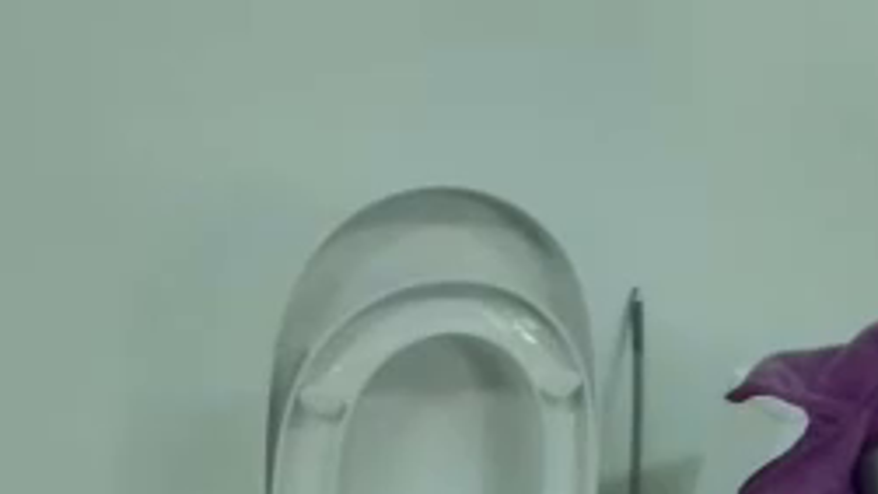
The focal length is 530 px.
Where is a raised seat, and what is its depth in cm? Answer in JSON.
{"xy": [439, 397], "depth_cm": 60.2}
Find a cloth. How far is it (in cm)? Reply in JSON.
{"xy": [844, 467], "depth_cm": 13.9}
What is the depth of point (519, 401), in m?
0.620
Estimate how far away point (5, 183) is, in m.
0.756
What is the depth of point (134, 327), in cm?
85.6
